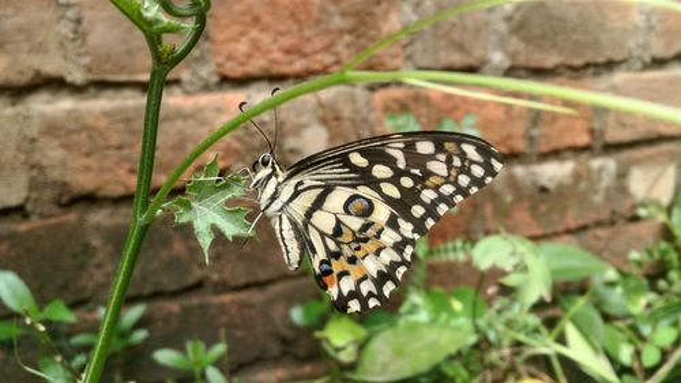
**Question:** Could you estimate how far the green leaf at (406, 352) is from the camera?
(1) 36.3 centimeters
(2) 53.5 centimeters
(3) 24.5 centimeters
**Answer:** 1

